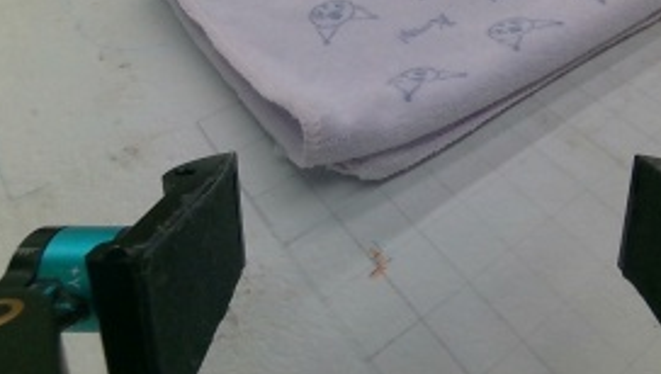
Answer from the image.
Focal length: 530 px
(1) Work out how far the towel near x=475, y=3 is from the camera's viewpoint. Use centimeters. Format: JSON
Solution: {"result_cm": 23.3}
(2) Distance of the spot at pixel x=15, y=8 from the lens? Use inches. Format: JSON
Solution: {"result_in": 11.0}
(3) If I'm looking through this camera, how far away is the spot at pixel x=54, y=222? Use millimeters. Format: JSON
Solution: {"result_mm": 195}
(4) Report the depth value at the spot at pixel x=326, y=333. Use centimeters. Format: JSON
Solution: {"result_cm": 16.1}
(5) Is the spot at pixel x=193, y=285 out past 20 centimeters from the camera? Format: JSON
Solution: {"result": false}
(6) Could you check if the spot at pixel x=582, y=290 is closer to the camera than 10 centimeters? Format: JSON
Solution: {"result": false}
